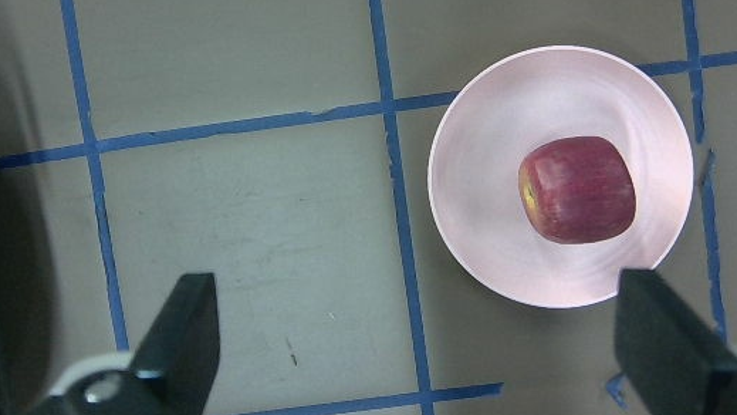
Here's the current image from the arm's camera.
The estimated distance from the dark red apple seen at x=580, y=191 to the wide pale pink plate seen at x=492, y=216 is 3.6 inches.
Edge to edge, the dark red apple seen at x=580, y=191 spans 2.9 inches.
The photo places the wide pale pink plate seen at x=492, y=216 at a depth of 20.4 inches.
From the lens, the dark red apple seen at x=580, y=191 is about 17.4 inches away.
